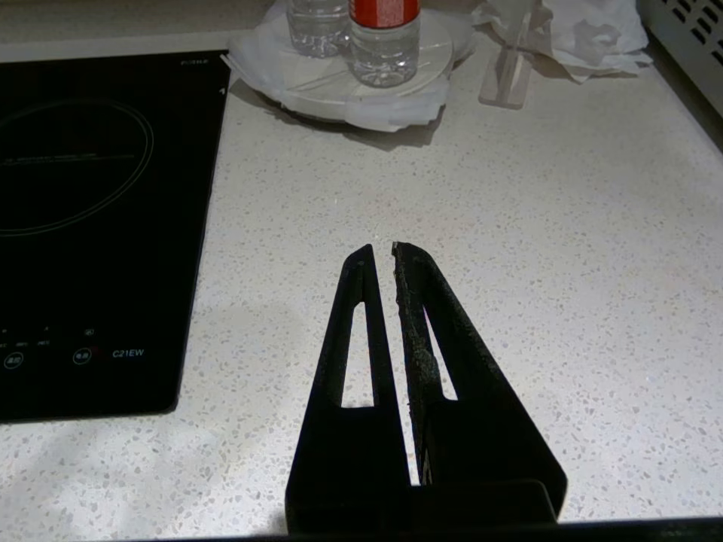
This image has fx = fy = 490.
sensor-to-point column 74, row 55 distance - 0.562 metres
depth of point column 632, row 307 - 0.359 metres
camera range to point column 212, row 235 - 0.403 metres
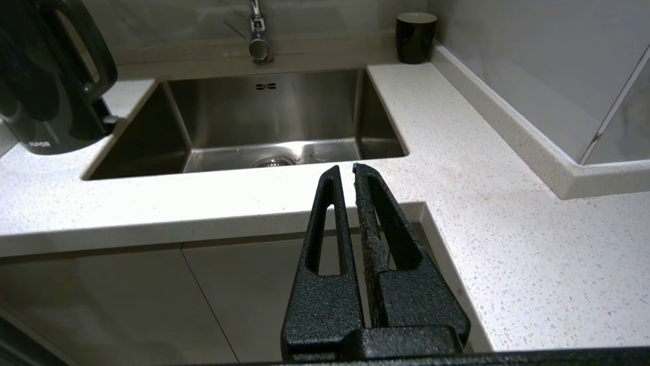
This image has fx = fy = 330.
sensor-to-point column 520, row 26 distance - 0.498 metres
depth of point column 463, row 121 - 0.590 metres
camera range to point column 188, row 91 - 0.818 metres
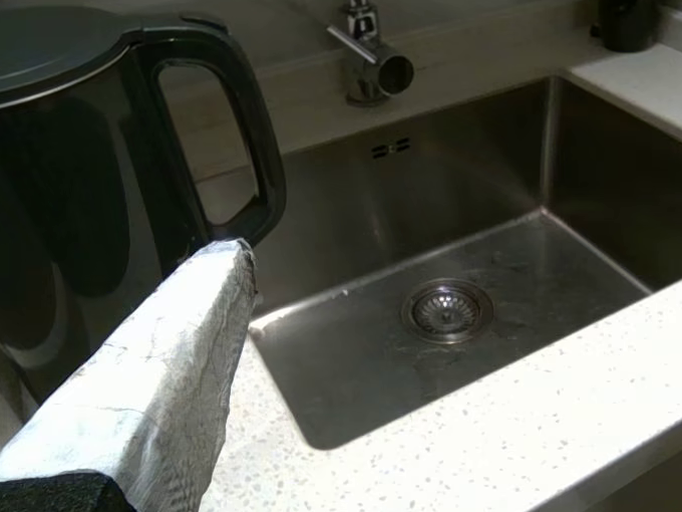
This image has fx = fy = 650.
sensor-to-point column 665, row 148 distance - 0.703 metres
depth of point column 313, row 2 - 0.785 metres
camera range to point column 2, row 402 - 0.446 metres
